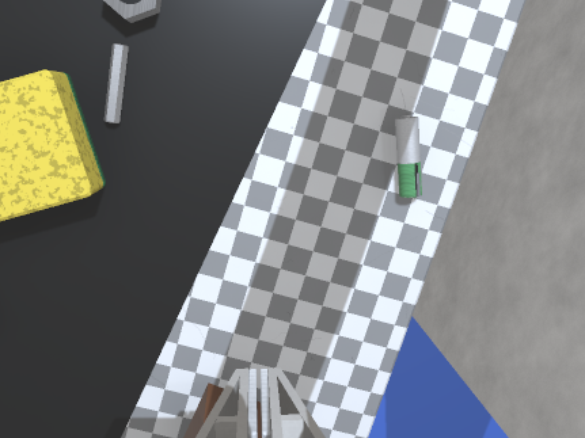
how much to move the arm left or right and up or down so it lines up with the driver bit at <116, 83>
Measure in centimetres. 8.4 to the left / 7.6 up
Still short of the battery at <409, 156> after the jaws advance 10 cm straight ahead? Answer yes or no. Yes
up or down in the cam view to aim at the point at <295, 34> up
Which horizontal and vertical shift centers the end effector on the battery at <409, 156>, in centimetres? 9.6 to the right / 3.1 up
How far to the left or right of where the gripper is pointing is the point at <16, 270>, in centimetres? 15.6 to the left
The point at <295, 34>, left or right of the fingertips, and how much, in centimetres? 2.5 to the right
